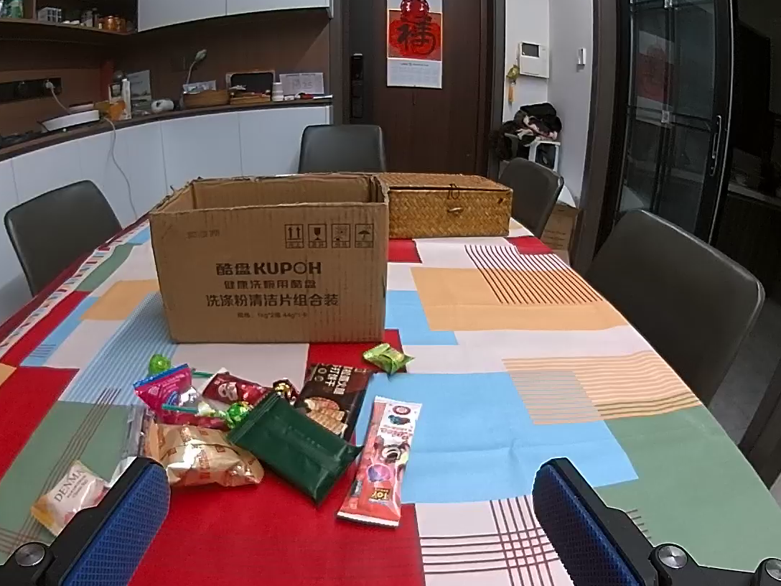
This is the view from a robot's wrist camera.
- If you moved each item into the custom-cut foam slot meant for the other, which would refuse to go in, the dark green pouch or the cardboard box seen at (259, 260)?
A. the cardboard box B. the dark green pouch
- A. the cardboard box
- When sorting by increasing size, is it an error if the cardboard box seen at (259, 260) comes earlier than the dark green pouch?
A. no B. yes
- B. yes
